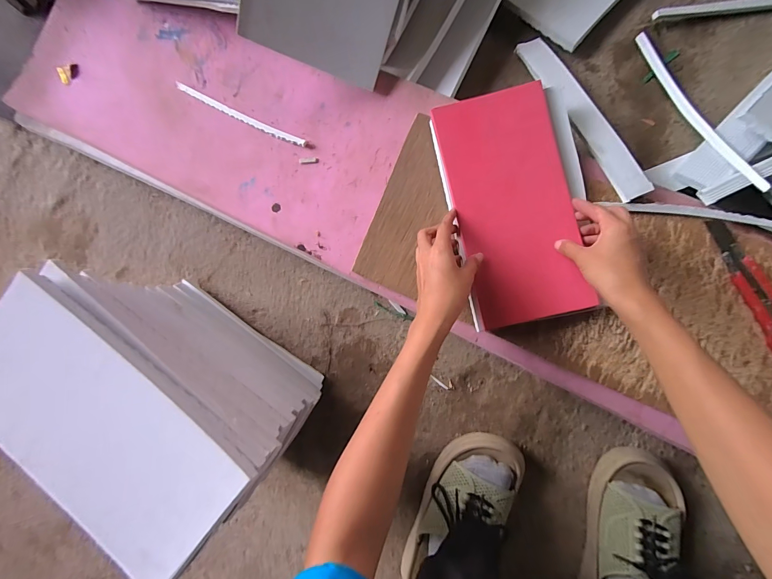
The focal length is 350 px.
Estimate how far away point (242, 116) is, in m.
0.50
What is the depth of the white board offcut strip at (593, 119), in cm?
45.3
